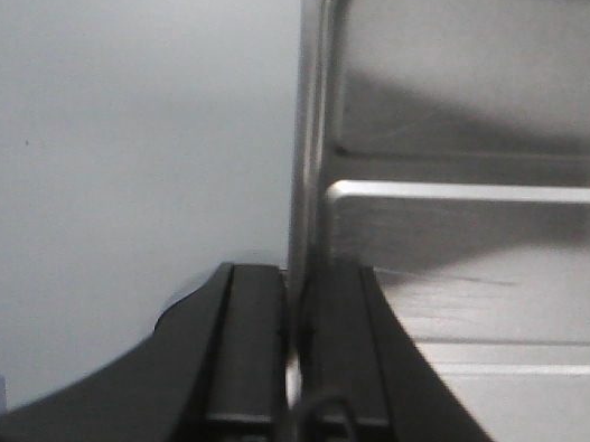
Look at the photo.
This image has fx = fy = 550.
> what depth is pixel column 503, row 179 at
5.3 in
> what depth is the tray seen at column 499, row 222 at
5.4 in
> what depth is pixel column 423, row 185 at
5.1 in
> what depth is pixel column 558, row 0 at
5.1 in
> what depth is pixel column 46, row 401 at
2.5 in
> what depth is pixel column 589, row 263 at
5.7 in
